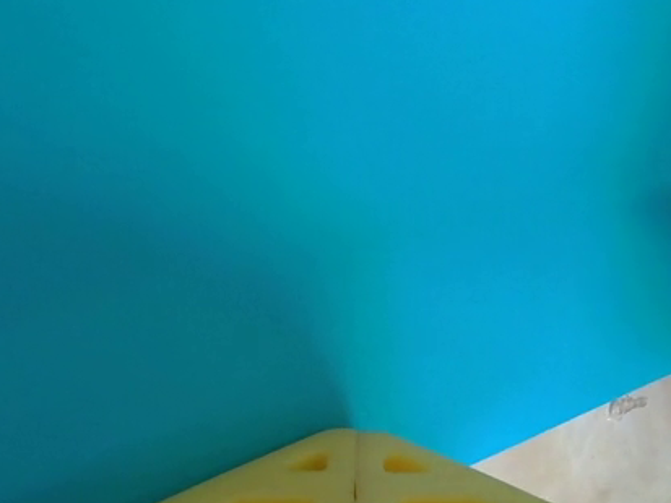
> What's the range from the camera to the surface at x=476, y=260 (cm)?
10.4
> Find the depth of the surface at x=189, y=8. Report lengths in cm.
7.0
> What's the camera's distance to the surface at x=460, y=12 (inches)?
3.6
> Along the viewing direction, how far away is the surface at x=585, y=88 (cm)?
11.1
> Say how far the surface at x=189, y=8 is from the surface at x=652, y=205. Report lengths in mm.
103
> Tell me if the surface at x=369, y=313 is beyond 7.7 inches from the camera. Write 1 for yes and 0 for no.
0
